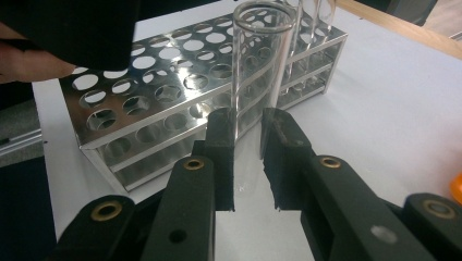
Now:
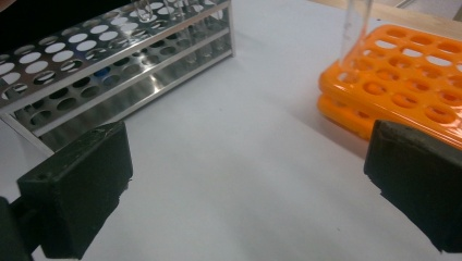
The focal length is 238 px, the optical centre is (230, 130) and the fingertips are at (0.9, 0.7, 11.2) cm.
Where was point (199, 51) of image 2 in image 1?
[293, 85]
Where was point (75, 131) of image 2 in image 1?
[147, 167]
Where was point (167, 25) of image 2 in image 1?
[270, 55]
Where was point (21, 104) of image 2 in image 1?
[108, 139]
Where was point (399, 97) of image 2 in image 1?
out of view
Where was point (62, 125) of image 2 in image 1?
[137, 162]
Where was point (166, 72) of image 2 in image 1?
[256, 107]
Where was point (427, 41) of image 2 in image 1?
out of view
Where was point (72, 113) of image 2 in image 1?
[149, 151]
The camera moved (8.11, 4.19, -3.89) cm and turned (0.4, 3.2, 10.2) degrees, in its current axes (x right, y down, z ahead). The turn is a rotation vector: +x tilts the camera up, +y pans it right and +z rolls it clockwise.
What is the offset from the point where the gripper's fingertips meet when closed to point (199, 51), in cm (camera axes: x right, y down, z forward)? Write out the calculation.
Same point in image 1: (293, 85)
Lens distortion: small
With the camera's turn undone = (293, 85) rotated by (-0.4, -3.2, -10.2) degrees = (270, 78)
Disparity in x = 270 - 199 = 71 px
Pixels from centre = 270 - 230 = 40 px
Depth = (focal length * move right - pixels from centre * move ahead) / disparity = (238 * 8.11 - 40 * (-3.89)) / 71 = (1930.18 - (-155.6)) / 71 = 2085.78 / 71 = 29.4 cm
Right of the camera = (x - centre x) * depth / focal length = (199 - 230) * 29.4 / 238 = -3.8 cm
Down from the camera = (y - centre y) * depth / focal length = (51 - 130) * 29.4 / 238 = -9.8 cm
Offset = (right, down, depth) - fingertips = (-3.8, -9.8, 29.4) - (0.9, 0.7, 11.2) = (-4.7, -10.5, 18.2) cm
If I closed now, would that point be between the fingertips? no
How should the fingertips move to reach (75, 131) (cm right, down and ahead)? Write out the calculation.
Same point in image 1: (147, 167)
Lens distortion: small
With the camera's turn undone = (147, 167) rotated by (-0.4, -3.2, -10.2) degrees = (140, 185)
Disparity in x = 140 - 75 = 65 px
Pixels from centre = 140 - 230 = -90 px
Depth = (focal length * move right - pixels from centre * move ahead) / disparity = (238 * 8.11 - (-90) * (-3.89)) / 65 = (1930.18 - 350.1) / 65 = 1580.08 / 65 = 24.3 cm
Right of the camera: about -16.0 cm
Down from the camera: about 0.1 cm
Offset = (right, down, depth) - fingertips = (-16.0, 0.1, 24.3) - (0.9, 0.7, 11.2) = (-16.9, -0.6, 13.1) cm
If I closed now, would that point be between the fingertips? no
